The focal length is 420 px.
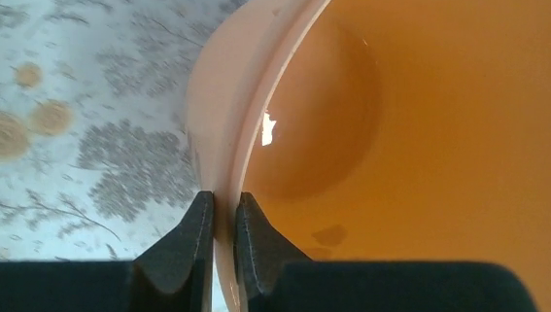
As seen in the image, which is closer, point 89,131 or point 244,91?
point 244,91

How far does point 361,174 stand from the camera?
314 mm

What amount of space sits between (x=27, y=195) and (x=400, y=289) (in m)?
0.36

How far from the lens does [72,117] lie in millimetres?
337

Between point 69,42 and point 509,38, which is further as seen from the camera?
point 69,42

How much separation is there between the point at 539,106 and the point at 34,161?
36.2cm

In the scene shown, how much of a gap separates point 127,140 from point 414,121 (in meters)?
0.24

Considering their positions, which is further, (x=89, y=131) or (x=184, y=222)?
(x=89, y=131)

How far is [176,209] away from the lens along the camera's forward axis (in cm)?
38.4

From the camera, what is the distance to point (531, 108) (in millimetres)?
266

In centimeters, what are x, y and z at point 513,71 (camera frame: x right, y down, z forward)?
(14.4, -5.2, 26.6)

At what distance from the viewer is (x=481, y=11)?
0.26 meters

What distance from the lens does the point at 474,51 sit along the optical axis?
272mm

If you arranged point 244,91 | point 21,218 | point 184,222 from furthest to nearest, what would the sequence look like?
point 21,218 → point 244,91 → point 184,222

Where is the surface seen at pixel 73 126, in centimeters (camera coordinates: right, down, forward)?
(-17.2, -2.5, 33.8)

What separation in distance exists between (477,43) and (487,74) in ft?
0.07

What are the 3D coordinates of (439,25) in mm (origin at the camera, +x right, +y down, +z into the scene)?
(103, -83, 272)

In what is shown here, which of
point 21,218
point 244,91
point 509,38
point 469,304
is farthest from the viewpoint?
point 21,218

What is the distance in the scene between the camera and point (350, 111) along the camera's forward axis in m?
0.31

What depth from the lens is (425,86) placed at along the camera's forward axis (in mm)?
297

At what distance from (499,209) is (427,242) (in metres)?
0.05

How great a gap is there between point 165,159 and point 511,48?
27.7cm

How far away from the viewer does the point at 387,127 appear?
0.31 m
